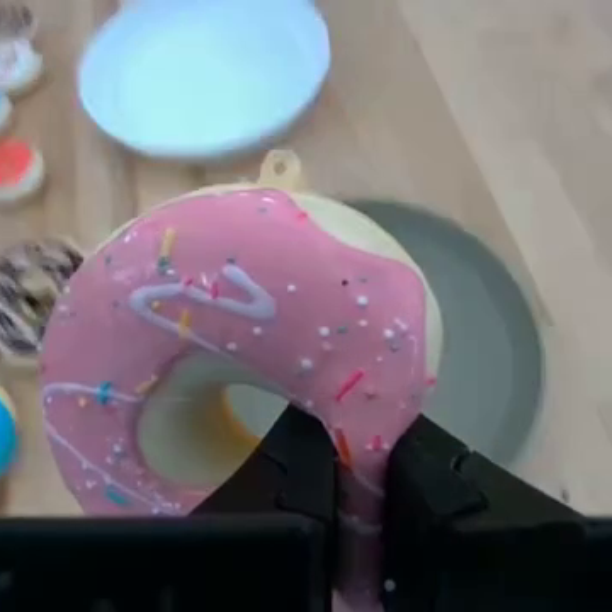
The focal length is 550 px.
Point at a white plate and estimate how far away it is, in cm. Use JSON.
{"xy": [203, 68], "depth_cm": 42.8}
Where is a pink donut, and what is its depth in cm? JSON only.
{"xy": [225, 277], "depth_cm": 8.6}
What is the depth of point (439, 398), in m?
0.29
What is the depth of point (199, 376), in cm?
9.9
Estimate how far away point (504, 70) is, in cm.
41.0
